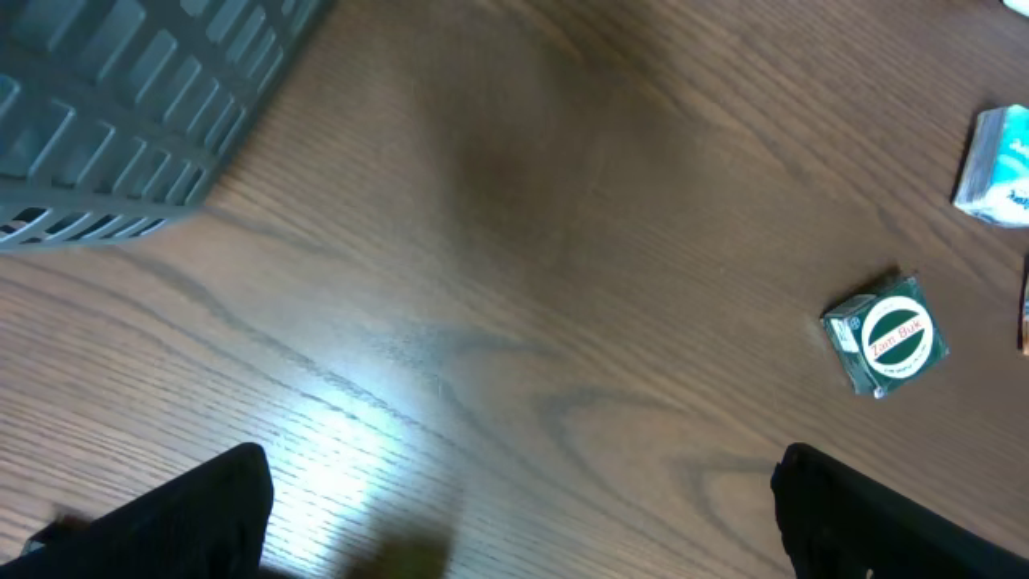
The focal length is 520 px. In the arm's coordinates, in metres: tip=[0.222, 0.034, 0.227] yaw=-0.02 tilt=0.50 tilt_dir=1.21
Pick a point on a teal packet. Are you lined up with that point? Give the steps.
Teal packet: at (991, 198)
Going straight down, the gripper lands at: (450, 347)
Gap right in the picture ≈ 0.368 m
Gap up in the picture ≈ 0.103 m
Picture right, in the arm's axes = (cos(yaw), sin(yaw)) = (cos(-0.02), sin(-0.02)) = (1.000, -0.020)
Picture up, in the arm's axes = (-sin(yaw), cos(yaw)) = (0.020, 1.000)
Move = gap right × picture right + gap up × picture up = 0.368 × (1.000, -0.020) + 0.103 × (0.020, 1.000) = (0.370, 0.096) m
Target = tip + move = (0.222, 0.034) + (0.370, 0.096) = (0.592, 0.130) m
Distance to move = √(0.370² + 0.096²) = 0.382 m
Lined up (within 0.02 m)? 0.382 ≥ 0.02, so no
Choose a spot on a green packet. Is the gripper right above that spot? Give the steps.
Green packet: at (888, 340)
Going straight down, the gripper lands at: (450, 347)
Gap right in the picture ≈ 0.293 m
Gap up in the picture ≈ 0.005 m
Picture right, in the arm's axes = (cos(yaw), sin(yaw)) = (cos(-0.02), sin(-0.02)) = (1.000, -0.020)
Picture up, in the arm's axes = (-sin(yaw), cos(yaw)) = (0.020, 1.000)
Move = gap right × picture right + gap up × picture up = 0.293 × (1.000, -0.020) + 0.005 × (0.020, 1.000) = (0.293, -0.001) m
Target = tip + move = (0.222, 0.034) + (0.293, -0.001) = (0.515, 0.033) m
Distance to move = √(0.293² + (-0.001)²) = 0.293 m
Lined up (within 0.02 m)? 0.293 ≥ 0.02, so no
